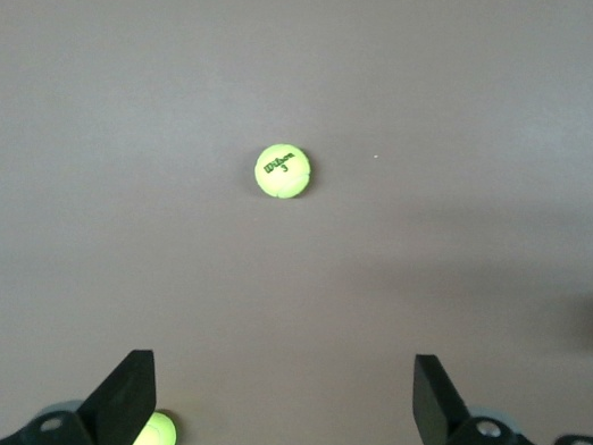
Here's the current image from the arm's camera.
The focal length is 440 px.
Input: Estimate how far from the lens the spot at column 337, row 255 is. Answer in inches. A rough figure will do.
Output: 24 in
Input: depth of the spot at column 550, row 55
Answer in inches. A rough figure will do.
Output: 22 in
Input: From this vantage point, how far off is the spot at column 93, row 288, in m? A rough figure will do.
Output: 0.64 m
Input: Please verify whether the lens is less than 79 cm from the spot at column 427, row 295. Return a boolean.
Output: True
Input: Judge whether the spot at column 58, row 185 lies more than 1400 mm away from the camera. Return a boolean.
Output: False
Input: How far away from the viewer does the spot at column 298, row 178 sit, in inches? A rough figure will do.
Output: 21 in
